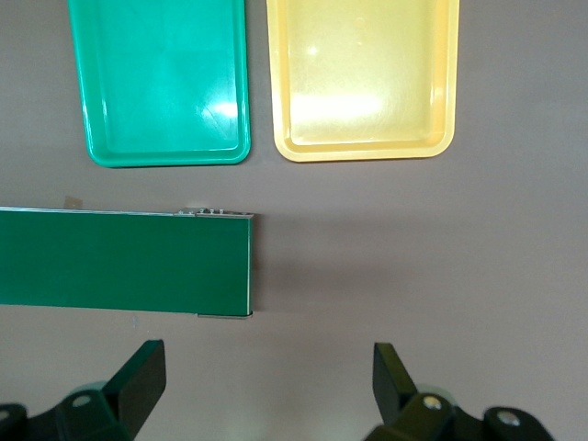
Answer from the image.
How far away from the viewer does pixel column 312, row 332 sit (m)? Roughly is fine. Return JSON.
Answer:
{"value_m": 0.61}
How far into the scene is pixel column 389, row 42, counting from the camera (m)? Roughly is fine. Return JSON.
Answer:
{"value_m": 0.52}
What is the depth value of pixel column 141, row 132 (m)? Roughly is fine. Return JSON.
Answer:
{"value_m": 0.56}
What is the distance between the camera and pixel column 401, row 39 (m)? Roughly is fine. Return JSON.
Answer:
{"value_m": 0.52}
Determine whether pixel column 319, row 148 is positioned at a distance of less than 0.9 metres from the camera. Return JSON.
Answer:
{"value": true}
